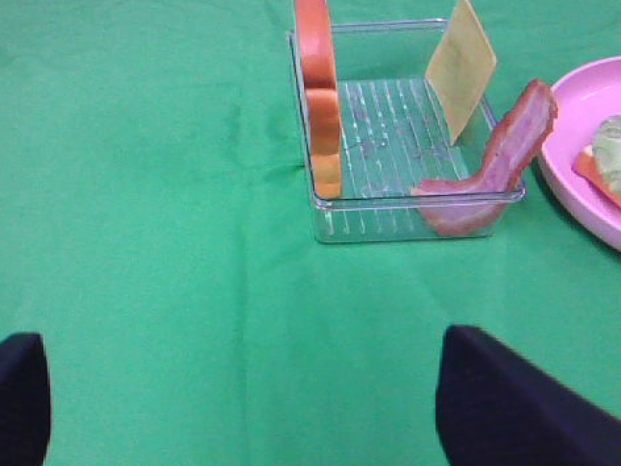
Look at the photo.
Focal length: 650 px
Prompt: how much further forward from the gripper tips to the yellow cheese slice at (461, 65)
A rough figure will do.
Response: 15 inches.

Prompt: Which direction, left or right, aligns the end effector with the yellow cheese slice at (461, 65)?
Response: Right.

